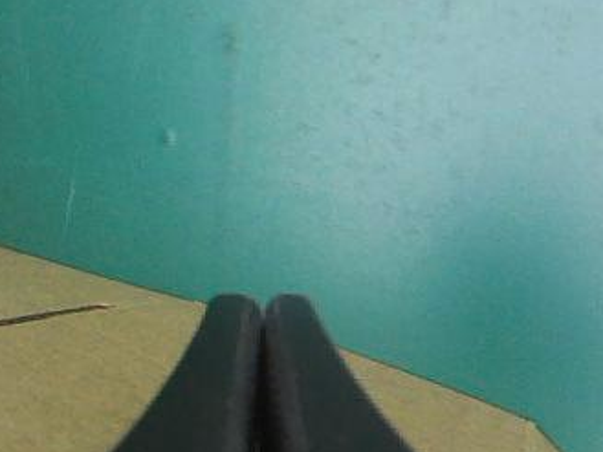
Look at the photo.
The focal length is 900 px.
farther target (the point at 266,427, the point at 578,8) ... point at 578,8
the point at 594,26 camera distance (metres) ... 0.253
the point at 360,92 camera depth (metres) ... 0.270
